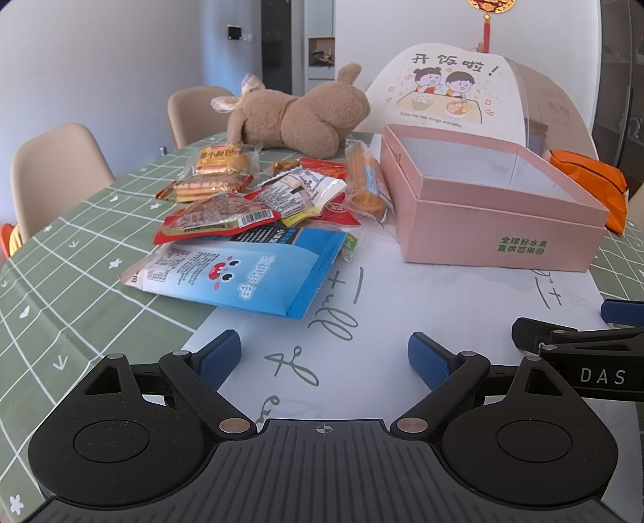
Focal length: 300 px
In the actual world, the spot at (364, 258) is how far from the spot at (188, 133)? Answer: 85.8 cm
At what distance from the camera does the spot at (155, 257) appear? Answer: 19.8 cm
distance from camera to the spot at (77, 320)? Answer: 16.4 cm
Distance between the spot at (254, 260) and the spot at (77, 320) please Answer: 14.7 cm
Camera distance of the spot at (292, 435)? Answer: 5.7 cm
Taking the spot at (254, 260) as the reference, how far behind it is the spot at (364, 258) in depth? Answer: 4.4 cm
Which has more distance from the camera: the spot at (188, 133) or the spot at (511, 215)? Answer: the spot at (188, 133)
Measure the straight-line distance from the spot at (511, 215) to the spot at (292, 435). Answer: 20.4 cm
